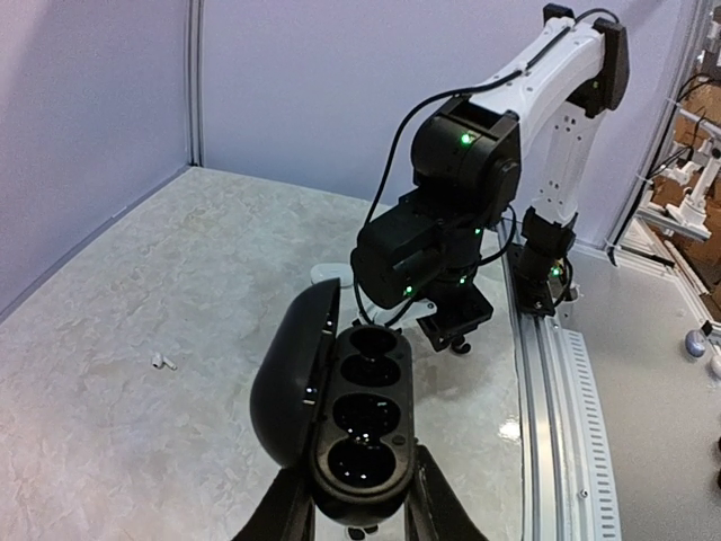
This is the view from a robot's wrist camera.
pixel (115, 328) z distance from camera (centimetres):
42.6
distance from camera to pixel (277, 107) (centimetres):
77.8
pixel (176, 162) depth from viewpoint (centimetres):
82.2
viewer distance to pixel (246, 381) (centimetres):
40.5
range to pixel (52, 469) (centimetres):
26.4
pixel (671, 255) z-depth (centimetres):
85.1
